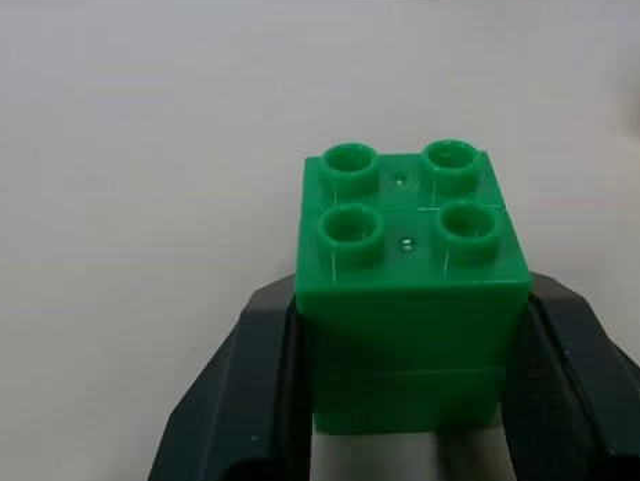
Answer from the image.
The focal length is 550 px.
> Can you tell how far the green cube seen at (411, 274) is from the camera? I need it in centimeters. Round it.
Around 8 centimeters
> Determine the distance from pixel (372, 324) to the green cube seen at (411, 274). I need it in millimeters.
Around 9 millimeters
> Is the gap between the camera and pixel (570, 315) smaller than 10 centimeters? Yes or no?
Yes
